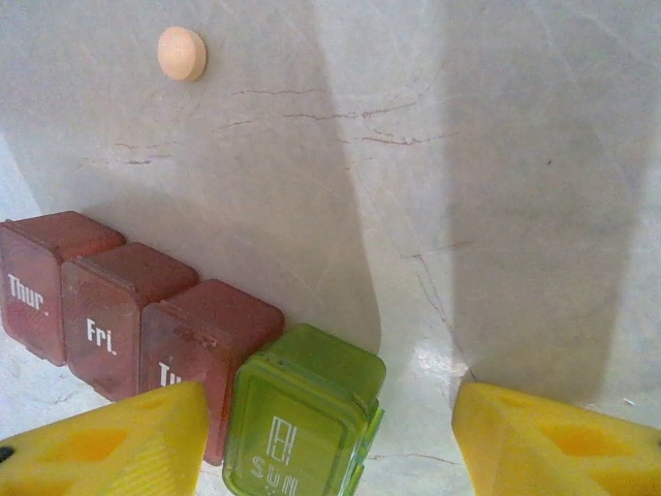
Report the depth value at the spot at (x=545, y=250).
2.9 in

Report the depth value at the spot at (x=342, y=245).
3.7 in

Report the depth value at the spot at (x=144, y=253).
4.5 in

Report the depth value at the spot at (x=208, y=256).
4.4 in

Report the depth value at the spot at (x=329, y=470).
3.2 in

